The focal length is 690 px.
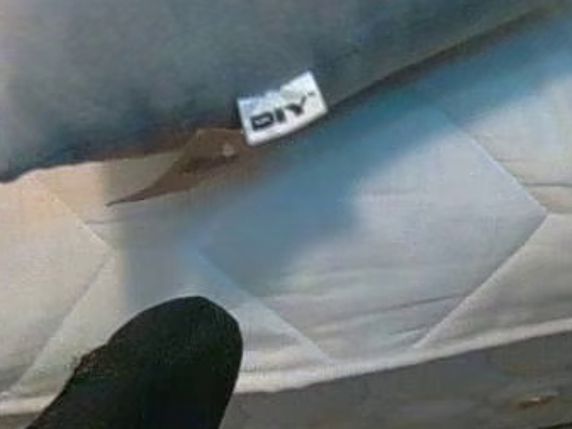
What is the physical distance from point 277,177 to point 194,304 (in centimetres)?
20.3

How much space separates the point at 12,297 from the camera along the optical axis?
321mm

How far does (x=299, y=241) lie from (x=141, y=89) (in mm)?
111

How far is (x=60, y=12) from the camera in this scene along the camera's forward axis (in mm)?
207

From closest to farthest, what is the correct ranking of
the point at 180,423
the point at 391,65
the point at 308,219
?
the point at 180,423 < the point at 391,65 < the point at 308,219

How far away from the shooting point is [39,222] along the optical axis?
1.058 feet

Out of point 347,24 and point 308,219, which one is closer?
point 347,24

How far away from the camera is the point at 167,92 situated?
21.1 centimetres

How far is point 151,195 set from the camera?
31.2cm

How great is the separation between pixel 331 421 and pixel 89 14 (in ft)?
0.871

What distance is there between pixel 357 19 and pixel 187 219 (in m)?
0.128

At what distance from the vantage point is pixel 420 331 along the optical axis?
12.17 inches

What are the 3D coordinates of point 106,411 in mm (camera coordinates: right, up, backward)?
(-18, -20, -72)

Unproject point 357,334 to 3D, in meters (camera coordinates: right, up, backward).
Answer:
(0.032, -0.055, -0.309)

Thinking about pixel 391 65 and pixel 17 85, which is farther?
pixel 391 65

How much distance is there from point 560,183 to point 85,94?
19.1 cm

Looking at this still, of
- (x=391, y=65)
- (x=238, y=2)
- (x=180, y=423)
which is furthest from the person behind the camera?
(x=391, y=65)

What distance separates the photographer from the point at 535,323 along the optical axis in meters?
0.310

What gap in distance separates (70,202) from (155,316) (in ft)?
0.784

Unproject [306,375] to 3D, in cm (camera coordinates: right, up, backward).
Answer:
(0.9, -7.5, -31.8)

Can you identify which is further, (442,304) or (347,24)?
(442,304)

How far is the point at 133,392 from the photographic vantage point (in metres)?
0.075

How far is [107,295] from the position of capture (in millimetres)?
313
